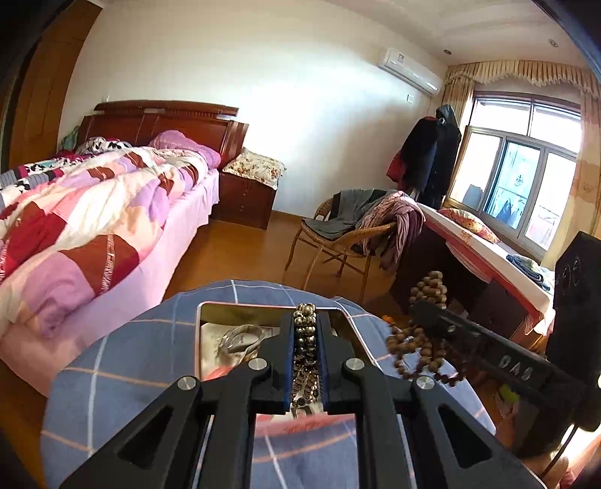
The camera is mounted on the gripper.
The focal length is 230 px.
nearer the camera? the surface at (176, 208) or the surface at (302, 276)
The surface at (176, 208).
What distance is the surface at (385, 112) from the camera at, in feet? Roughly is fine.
7 ft.
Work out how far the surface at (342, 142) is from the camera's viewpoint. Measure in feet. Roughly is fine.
7 ft.
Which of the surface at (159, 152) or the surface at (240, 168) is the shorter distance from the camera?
The surface at (159, 152).
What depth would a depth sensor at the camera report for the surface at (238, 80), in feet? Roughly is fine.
6 ft.
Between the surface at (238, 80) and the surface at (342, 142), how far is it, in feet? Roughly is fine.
4 ft.
